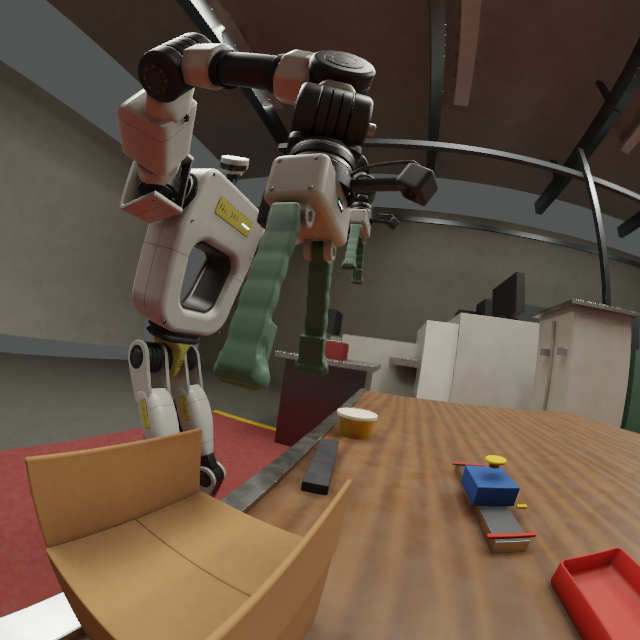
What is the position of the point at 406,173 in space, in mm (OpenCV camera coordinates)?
(67, -113, 194)

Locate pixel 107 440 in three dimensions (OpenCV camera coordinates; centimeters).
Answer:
(-170.6, 96.7, 171.3)

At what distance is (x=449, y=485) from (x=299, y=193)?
0.503 m

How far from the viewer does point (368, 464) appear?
500mm

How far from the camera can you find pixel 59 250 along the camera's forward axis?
4920 millimetres

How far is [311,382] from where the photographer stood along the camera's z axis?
268.7 cm

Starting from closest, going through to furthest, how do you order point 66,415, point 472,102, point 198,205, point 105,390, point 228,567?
point 228,567, point 198,205, point 66,415, point 105,390, point 472,102

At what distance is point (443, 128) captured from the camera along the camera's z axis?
4565 millimetres

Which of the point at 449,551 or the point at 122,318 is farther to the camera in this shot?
the point at 122,318

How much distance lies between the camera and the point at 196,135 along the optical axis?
573.2cm

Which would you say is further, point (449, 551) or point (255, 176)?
point (255, 176)

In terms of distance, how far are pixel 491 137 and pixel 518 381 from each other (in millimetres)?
4838

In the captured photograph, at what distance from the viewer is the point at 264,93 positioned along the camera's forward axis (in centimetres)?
390.9

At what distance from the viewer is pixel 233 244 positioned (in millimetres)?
919

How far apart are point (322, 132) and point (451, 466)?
0.619m

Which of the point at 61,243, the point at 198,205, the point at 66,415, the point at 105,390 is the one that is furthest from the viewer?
the point at 61,243

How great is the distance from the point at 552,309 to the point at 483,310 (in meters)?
2.777

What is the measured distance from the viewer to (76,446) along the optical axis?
141.6 centimetres

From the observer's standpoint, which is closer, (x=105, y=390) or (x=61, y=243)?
(x=105, y=390)

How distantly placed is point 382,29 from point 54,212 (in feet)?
25.864

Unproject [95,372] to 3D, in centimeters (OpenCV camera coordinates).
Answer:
(-364.3, 85.2, 359.8)

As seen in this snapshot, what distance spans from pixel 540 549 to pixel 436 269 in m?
6.463

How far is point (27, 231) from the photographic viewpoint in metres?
3.906
